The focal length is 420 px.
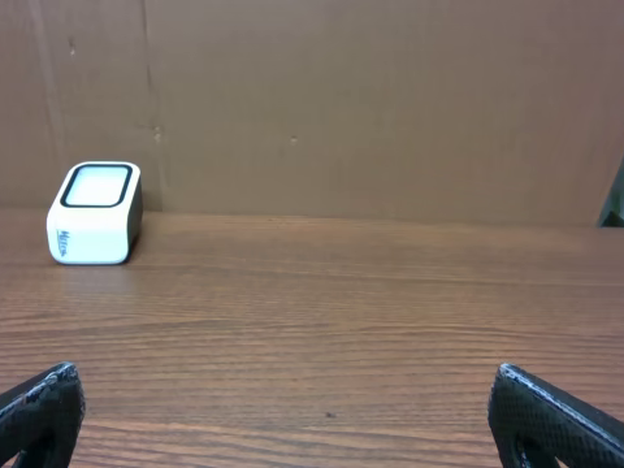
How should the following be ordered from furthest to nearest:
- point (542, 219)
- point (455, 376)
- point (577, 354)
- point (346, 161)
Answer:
1. point (542, 219)
2. point (346, 161)
3. point (577, 354)
4. point (455, 376)

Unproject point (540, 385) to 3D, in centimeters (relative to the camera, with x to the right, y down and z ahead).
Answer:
(4.3, 2.9, 8.3)

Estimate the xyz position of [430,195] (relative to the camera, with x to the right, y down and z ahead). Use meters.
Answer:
(0.176, -0.057, 0.642)

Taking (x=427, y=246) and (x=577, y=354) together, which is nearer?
(x=577, y=354)

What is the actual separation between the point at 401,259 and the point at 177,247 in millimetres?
284

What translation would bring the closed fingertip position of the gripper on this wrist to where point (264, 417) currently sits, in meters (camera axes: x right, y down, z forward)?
(-0.028, 0.099, 0.210)

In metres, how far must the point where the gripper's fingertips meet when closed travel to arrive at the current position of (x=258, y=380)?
0.26

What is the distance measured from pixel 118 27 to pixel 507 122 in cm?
53.5

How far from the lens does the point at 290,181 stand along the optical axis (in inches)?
24.44

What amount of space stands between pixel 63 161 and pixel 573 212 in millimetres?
770

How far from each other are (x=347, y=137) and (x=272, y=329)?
0.32m

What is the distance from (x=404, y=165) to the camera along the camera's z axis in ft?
2.03

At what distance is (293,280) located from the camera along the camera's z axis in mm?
478

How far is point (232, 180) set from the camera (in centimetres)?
61.5

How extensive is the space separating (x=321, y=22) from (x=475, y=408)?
1.515 feet

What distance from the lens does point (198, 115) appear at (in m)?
0.57

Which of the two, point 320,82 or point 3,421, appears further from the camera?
point 320,82

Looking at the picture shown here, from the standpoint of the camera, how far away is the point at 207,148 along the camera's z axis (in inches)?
23.33

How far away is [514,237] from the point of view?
2.037ft

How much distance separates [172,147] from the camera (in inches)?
23.18

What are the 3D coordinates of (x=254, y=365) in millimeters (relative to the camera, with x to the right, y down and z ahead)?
(-49, 111, 352)

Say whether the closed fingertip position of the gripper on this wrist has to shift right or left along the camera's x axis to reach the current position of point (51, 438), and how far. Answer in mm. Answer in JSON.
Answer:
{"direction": "left", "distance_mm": 45}

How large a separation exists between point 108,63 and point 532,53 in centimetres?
55.4

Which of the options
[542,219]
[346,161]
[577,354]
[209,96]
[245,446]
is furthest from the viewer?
[542,219]

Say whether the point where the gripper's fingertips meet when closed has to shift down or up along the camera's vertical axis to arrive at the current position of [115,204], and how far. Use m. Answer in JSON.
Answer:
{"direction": "up", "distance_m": 0.068}

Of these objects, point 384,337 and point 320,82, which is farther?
point 320,82

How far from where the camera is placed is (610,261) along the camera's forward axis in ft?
1.88
